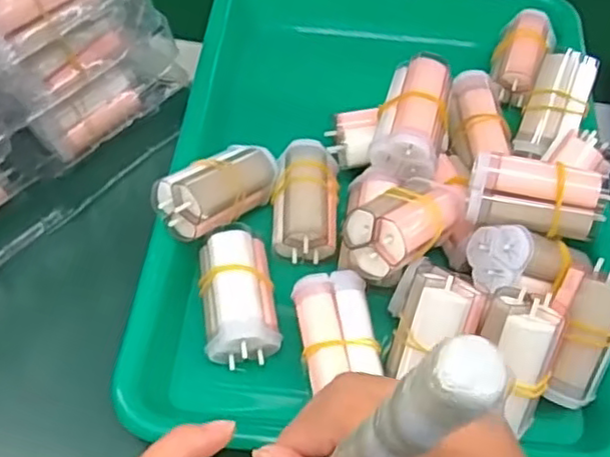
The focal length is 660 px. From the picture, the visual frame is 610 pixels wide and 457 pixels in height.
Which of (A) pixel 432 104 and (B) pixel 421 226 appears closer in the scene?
(B) pixel 421 226

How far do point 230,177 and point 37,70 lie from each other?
0.396 feet

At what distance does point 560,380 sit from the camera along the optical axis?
30.7 centimetres

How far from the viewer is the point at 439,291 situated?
0.978 ft

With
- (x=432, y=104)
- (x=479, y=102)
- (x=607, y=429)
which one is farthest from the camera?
(x=479, y=102)

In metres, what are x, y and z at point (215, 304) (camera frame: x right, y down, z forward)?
(-0.045, 0.038, 0.335)

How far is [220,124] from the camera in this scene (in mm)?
423

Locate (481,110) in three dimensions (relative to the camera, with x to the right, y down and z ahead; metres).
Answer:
(0.106, -0.071, 0.392)

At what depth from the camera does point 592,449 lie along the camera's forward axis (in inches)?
12.00

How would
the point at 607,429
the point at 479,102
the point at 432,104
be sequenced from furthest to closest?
the point at 479,102 > the point at 432,104 > the point at 607,429

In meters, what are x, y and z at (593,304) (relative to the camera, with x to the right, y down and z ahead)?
(0.136, 0.036, 0.303)

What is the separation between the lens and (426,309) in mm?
300

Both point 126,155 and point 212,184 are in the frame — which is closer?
point 212,184

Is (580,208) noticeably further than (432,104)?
No

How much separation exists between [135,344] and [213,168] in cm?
9.9

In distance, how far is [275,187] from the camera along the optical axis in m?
0.379

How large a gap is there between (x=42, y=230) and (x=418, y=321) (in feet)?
0.737

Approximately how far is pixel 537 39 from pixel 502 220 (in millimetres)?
166

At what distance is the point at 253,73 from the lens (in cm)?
49.7

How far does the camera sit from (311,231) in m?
0.353

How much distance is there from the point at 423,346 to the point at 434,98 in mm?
135

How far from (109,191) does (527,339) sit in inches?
10.12

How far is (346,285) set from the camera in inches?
13.06
